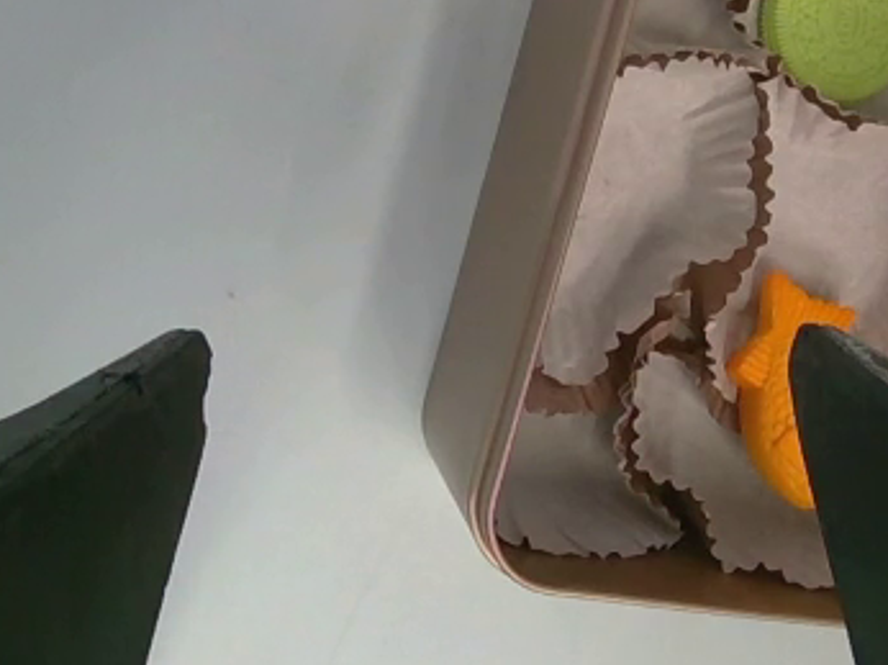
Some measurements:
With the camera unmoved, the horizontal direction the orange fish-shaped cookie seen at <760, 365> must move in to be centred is left.
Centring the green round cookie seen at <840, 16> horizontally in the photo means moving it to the left.
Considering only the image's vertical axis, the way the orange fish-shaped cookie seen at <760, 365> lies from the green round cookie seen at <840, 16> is down.
